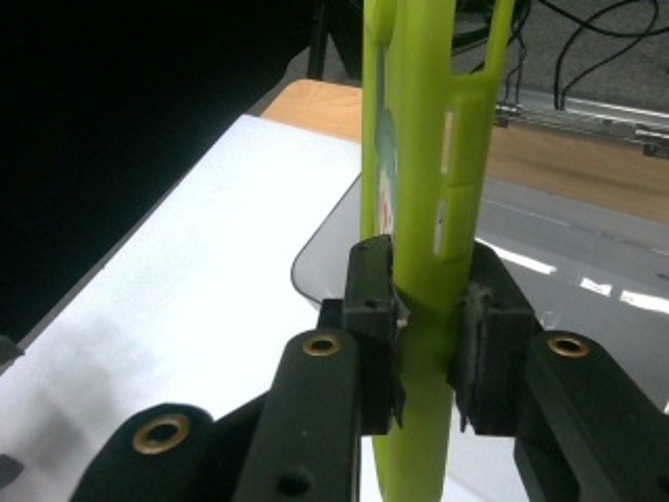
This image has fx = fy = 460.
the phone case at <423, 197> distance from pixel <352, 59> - 160.3 centimeters
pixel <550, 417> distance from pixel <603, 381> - 0.9 centimeters
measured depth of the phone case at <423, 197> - 7.6 centimeters
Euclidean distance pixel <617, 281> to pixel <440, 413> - 27.2 centimeters
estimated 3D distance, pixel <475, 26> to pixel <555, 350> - 167.5 centimeters
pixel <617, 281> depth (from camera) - 30.0 centimeters
